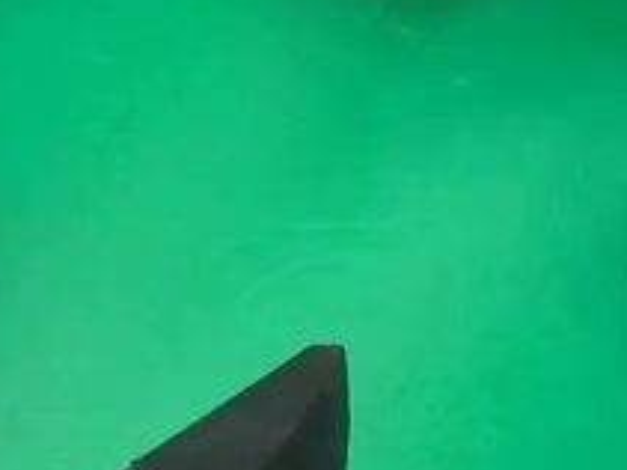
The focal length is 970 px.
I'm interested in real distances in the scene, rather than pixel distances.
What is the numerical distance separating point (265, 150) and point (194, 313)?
8.0cm

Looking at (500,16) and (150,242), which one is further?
(500,16)

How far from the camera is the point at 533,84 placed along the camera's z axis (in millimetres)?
468

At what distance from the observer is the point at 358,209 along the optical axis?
425mm

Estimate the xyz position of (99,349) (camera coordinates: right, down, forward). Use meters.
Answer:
(-0.080, 0.044, 0.383)

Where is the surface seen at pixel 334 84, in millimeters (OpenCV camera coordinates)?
(11, -69, 446)

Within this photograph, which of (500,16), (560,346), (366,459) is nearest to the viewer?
(366,459)

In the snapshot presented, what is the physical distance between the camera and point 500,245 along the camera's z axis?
1.416 feet

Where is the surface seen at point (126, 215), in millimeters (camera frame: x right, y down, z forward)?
(-74, -8, 405)

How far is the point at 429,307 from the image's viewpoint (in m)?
0.414

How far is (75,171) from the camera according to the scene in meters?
0.408

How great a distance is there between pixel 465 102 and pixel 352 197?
0.257ft

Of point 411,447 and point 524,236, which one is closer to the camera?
point 411,447

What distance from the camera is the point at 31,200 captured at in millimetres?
400

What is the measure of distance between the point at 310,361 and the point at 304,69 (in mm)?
355

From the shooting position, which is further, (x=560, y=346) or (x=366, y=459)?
(x=560, y=346)

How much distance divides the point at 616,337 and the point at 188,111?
0.706 feet

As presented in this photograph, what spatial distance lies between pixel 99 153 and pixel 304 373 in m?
0.329

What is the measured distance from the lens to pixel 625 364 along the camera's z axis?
0.421 m

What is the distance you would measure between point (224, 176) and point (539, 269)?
146mm

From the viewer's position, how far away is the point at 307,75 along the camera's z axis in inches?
17.53

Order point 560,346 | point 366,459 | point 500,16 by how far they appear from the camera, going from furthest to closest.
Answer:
point 500,16 > point 560,346 > point 366,459

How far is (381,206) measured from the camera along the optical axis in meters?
0.428
